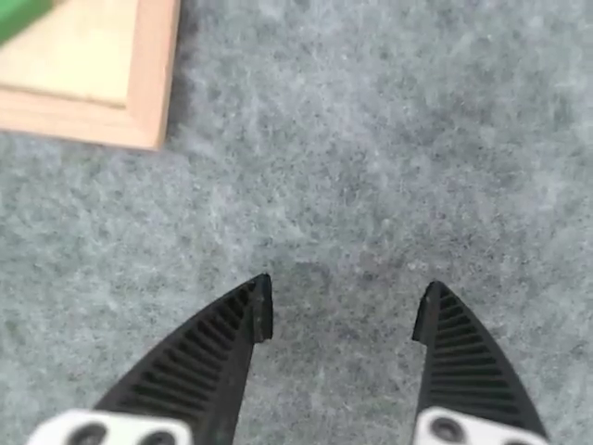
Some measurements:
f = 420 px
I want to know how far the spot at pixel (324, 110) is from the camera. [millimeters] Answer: That's 131 millimeters.
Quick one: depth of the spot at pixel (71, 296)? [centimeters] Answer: Roughly 12.2 centimeters.
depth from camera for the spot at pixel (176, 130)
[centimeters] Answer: 12.4 centimeters, roughly.
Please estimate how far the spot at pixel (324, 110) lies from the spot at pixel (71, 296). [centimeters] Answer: My estimate is 9.3 centimeters.
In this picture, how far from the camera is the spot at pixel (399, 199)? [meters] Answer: About 0.137 meters from the camera.
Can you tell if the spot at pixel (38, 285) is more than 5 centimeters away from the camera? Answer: yes
